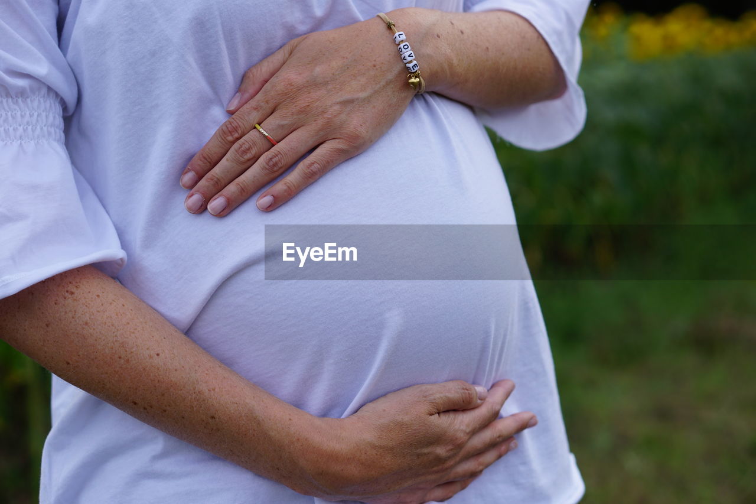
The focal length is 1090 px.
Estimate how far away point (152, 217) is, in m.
0.658
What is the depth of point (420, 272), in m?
0.684
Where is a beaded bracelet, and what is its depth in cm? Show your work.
Pixel: (406, 56)
Opposite edges: (382, 12), (422, 92)
Size in the image = sqrt((422 - 382)**2 + (92 - 12)**2) = 89 px
Real size ~ 5.8 cm
Distance from the camera = focal length * real size / size in the image = 1090 * 5.8 / 89 = 71.0 cm
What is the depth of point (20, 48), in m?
0.621
